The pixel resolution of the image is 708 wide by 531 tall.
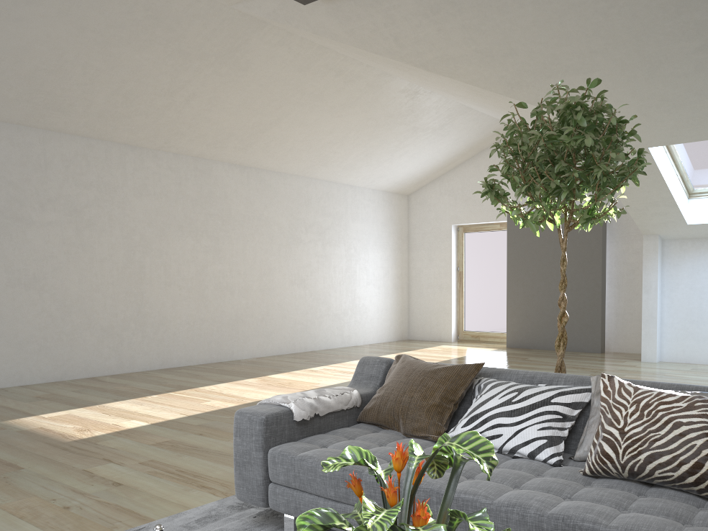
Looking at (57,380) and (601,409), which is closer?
(601,409)

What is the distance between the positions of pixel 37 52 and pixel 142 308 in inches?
123

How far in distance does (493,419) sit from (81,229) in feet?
20.9

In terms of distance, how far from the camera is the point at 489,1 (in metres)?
5.35

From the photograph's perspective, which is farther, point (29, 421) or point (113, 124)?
point (113, 124)

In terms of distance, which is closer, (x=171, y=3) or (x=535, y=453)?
(x=535, y=453)

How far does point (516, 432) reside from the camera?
2353mm

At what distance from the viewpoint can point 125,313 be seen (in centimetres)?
792

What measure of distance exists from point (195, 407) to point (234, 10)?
148 inches

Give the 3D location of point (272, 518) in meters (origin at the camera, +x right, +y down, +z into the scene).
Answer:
(-0.37, 1.15, 2.85)

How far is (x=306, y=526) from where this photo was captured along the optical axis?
1.05 metres

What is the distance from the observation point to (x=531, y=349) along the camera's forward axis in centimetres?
1019

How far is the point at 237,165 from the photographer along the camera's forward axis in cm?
929

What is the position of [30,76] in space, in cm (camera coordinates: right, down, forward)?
(-308, -179, 649)

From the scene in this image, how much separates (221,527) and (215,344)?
6275mm

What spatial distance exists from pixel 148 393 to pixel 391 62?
13.5 ft

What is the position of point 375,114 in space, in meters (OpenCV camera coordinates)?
(0.30, -2.07, 9.03)

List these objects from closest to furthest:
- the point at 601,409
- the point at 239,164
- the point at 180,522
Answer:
the point at 601,409 → the point at 180,522 → the point at 239,164

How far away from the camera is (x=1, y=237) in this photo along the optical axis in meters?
6.93

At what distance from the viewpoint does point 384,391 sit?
115 inches

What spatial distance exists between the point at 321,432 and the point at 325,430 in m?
0.02

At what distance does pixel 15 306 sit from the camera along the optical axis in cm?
700

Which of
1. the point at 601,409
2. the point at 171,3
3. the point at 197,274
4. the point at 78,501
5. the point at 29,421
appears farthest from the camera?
the point at 197,274
